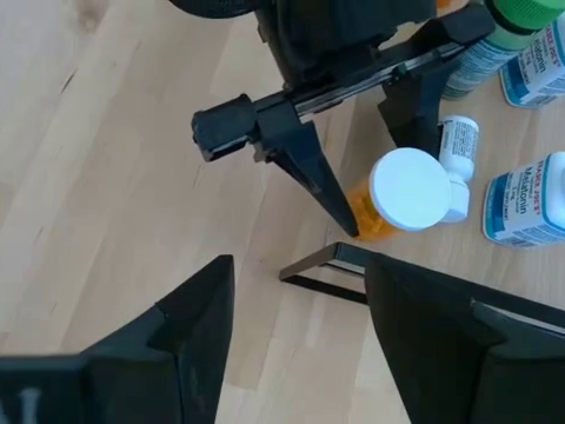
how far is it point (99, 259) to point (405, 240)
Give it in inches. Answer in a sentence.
Point (405, 240) lies at a distance from point (99, 259) of about 11.0 inches.
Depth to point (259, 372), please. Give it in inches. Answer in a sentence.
The distance from the camera to point (259, 372) is 14.2 inches.
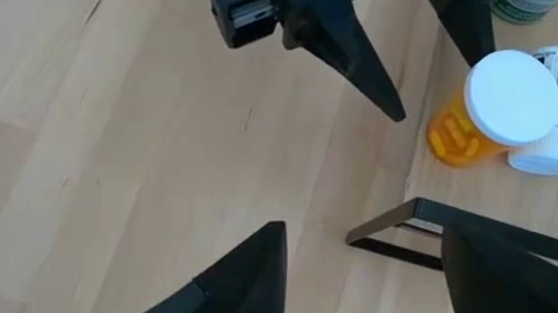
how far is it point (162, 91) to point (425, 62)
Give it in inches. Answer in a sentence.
Point (425, 62) lies at a distance from point (162, 91) of about 9.7 inches.
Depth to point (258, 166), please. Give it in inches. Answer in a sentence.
The distance from the camera to point (258, 166) is 15.6 inches.
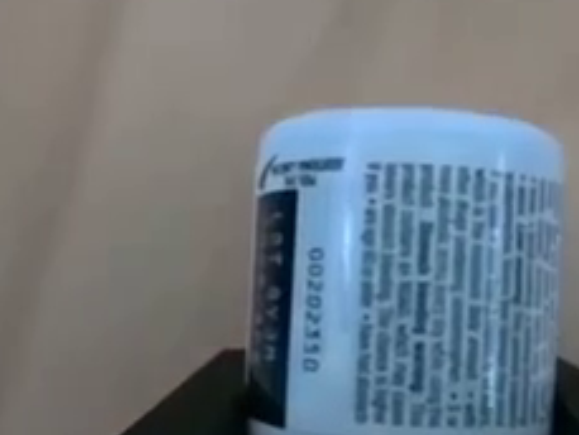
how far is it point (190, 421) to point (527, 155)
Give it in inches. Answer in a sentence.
Point (527, 155) lies at a distance from point (190, 421) of about 1.7 inches.
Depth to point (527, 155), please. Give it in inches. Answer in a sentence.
The distance from the camera to point (527, 155) is 3.2 inches.
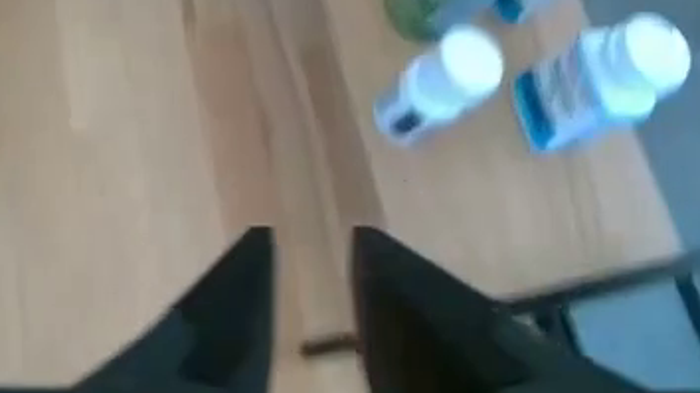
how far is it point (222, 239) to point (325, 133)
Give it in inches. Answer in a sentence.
Point (325, 133) lies at a distance from point (222, 239) of about 4.9 inches.
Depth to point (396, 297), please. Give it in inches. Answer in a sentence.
The distance from the camera to point (396, 297) is 3.2 inches.
